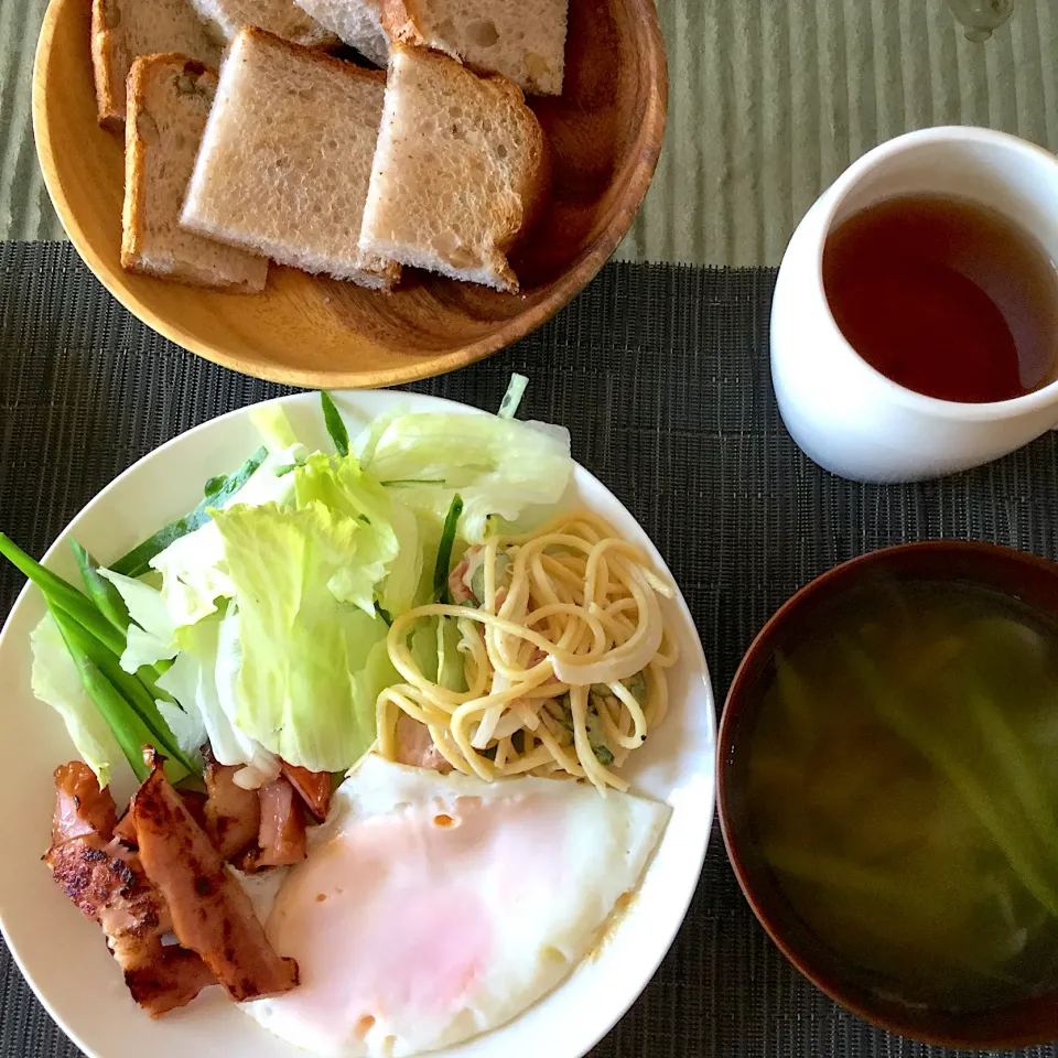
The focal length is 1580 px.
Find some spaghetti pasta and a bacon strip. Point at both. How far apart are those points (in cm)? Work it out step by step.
Spaghetti pasta: pixel (541, 658), depth ≈ 49.6 cm
Bacon strip: pixel (119, 895), depth ≈ 47.6 cm
Offset across the image ≈ 14.5 cm
Depth offset = 49.6 - 47.6 = 2.0 cm
Total distance = √(offset across the image² + depth offset²) = √(14.5² + 2.0²) = 14.6 cm
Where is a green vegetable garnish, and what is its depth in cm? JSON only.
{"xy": [108, 702], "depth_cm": 49.2}
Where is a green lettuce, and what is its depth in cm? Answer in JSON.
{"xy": [305, 632], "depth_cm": 49.0}
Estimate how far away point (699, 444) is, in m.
0.537
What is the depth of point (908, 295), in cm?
47.4
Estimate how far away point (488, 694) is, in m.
0.490
